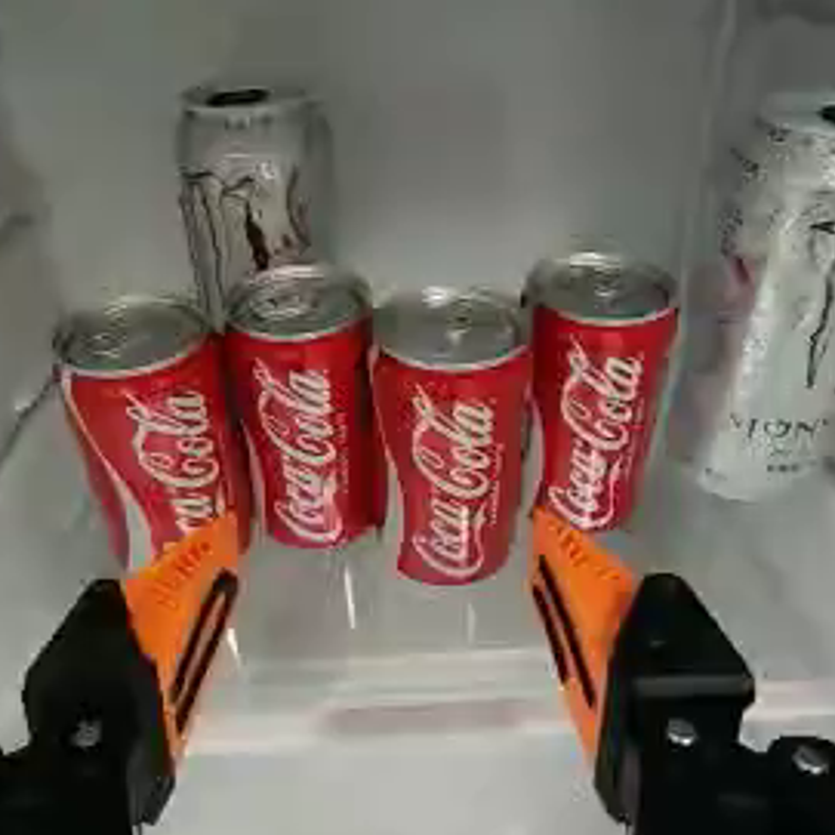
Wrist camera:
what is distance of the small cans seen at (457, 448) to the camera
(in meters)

0.242

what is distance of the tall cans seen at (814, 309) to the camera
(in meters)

0.254

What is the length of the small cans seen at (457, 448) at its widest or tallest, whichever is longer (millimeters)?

109

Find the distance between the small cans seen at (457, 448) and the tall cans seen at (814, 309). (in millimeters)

135

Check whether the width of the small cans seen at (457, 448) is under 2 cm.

No

